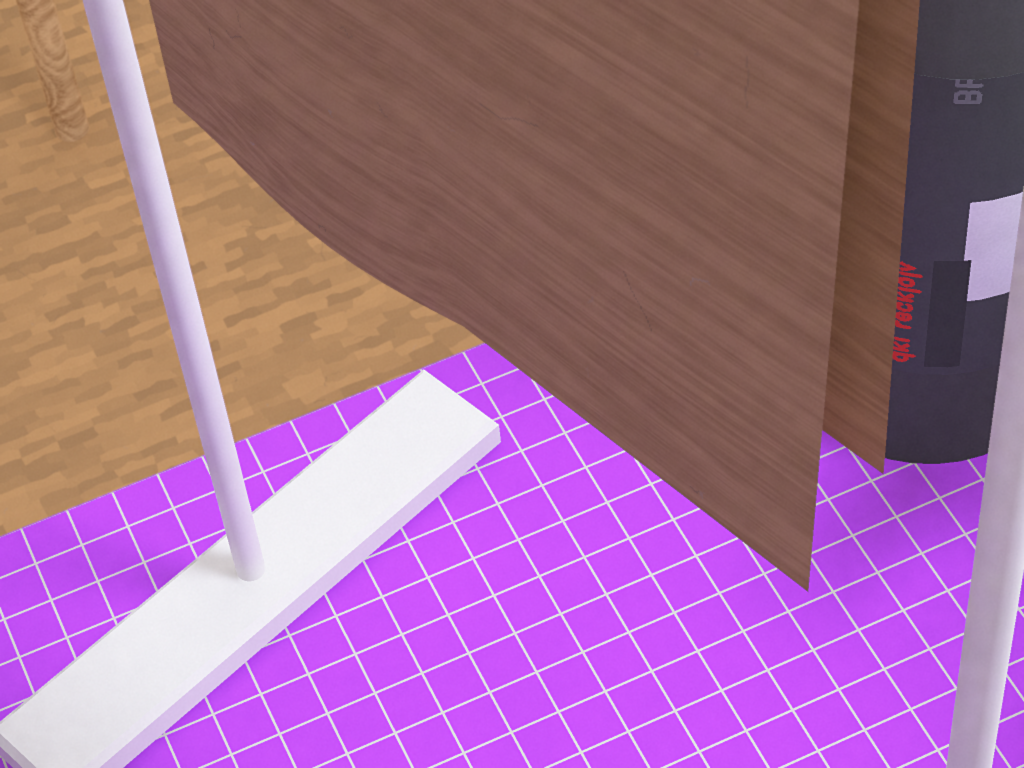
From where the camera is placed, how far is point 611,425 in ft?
1.479

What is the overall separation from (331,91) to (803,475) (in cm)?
11.0

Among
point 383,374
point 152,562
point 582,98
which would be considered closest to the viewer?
point 582,98

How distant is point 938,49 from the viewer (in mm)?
586

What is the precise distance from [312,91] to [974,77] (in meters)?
0.198

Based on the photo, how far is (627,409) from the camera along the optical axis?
0.442 meters

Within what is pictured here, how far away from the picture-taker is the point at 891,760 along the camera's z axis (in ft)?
2.143

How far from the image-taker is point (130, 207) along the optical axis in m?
2.027

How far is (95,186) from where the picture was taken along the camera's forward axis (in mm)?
2044

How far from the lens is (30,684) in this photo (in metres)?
0.684

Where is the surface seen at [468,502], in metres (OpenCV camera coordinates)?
(-0.012, 0.033, 0.712)

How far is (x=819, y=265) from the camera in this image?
14.66 inches

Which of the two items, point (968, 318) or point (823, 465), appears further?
point (823, 465)

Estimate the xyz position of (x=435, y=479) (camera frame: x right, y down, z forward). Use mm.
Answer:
(-21, 26, 705)

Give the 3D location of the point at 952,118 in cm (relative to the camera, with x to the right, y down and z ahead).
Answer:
(10.4, -6.2, 60.2)

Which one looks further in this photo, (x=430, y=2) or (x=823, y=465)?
(x=823, y=465)

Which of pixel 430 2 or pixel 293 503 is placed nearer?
pixel 430 2

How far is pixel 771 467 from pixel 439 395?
31.1 centimetres

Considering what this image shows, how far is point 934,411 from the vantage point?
2.267 feet

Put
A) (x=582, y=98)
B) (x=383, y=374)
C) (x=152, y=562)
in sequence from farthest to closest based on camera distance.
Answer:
1. (x=383, y=374)
2. (x=152, y=562)
3. (x=582, y=98)

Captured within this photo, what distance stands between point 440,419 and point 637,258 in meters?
0.311

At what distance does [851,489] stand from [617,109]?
33.6cm

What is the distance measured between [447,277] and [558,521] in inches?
9.81
